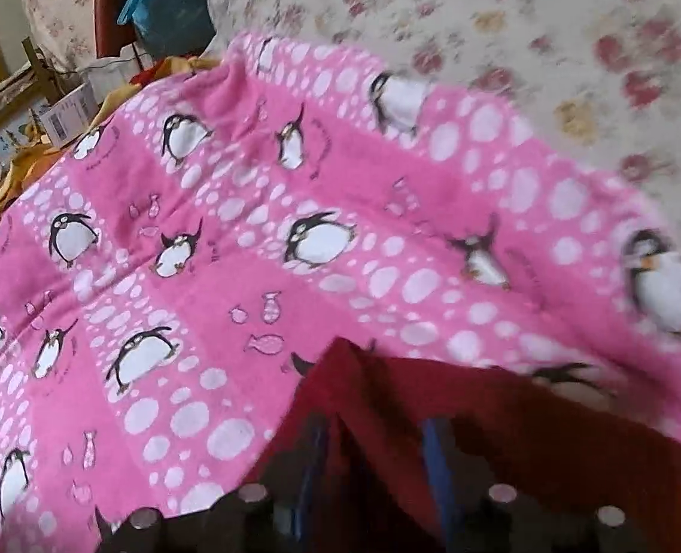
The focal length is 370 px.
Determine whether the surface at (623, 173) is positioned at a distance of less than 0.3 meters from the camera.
yes
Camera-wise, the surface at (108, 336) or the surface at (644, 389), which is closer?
surface at (644, 389)
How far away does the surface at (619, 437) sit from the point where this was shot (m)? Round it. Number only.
0.11
